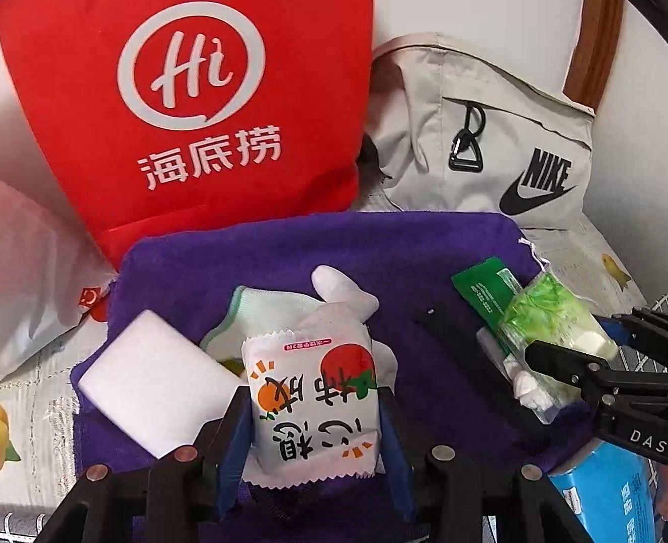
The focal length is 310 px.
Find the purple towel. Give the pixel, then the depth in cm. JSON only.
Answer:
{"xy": [369, 248], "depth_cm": 24.4}

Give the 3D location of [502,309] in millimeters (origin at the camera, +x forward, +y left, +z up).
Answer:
(215, -133, -26)

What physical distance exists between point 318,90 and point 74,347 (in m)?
0.265

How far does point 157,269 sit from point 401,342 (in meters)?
0.180

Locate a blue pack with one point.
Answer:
(610,510)

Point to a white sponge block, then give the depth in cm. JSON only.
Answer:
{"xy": [153, 384], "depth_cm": 10.9}

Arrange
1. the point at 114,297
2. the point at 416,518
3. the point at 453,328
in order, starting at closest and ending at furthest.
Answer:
the point at 416,518, the point at 114,297, the point at 453,328

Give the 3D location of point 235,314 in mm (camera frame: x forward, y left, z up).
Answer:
(184, 61, -26)

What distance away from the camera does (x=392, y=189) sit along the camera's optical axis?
29.3 cm

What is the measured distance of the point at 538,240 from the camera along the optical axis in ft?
0.998

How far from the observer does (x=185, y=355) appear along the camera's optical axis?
12.4 centimetres

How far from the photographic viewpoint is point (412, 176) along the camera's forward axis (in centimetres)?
26.7

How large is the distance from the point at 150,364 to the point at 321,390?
0.080 meters

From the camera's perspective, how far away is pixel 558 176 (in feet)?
0.856

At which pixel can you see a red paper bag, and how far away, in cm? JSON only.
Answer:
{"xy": [198, 92], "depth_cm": 14.8}

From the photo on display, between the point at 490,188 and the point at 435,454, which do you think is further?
the point at 490,188

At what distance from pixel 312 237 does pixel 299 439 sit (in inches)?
6.24

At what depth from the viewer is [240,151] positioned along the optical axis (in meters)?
0.191

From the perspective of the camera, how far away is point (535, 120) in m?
0.232

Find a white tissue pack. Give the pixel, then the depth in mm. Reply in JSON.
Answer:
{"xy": [314, 399], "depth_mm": 101}

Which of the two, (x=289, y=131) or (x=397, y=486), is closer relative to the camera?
(x=397, y=486)

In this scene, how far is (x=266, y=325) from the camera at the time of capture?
7.16 inches
